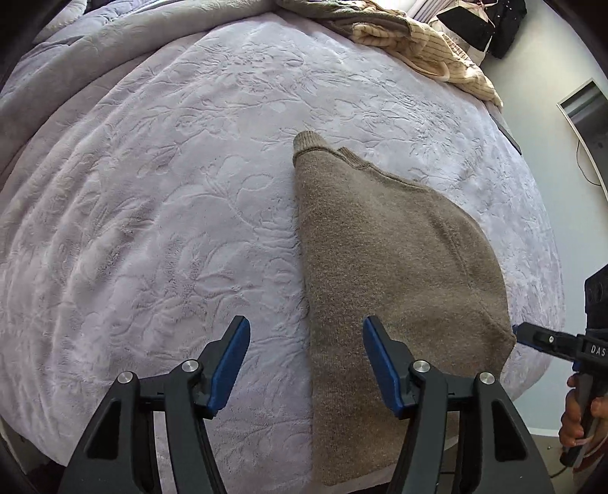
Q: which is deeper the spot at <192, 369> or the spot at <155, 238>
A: the spot at <155, 238>
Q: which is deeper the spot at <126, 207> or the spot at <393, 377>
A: the spot at <126, 207>
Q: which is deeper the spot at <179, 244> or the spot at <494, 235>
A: the spot at <494, 235>
